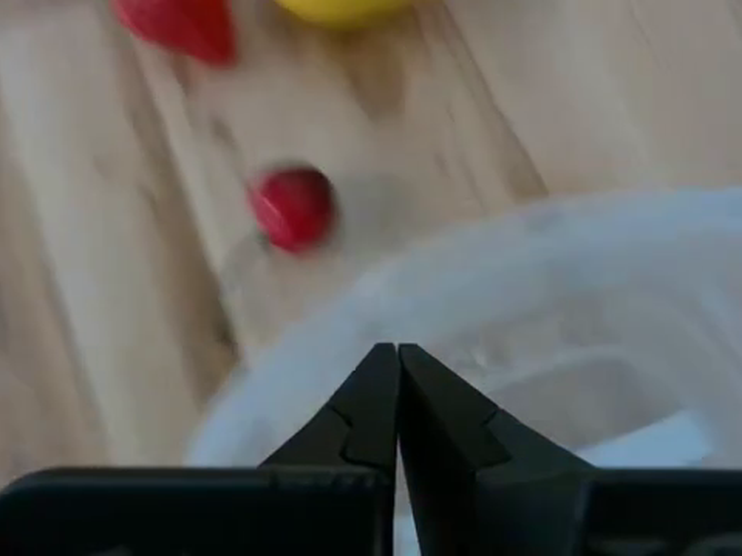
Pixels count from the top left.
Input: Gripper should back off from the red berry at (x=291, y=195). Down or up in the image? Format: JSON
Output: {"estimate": "down"}
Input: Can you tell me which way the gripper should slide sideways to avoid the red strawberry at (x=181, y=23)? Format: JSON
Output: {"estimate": "right"}
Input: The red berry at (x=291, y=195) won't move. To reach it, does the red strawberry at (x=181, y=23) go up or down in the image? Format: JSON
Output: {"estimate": "down"}
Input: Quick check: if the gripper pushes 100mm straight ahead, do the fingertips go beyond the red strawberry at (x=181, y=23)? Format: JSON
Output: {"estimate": true}
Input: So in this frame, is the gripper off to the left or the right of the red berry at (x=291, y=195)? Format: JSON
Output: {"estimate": "right"}
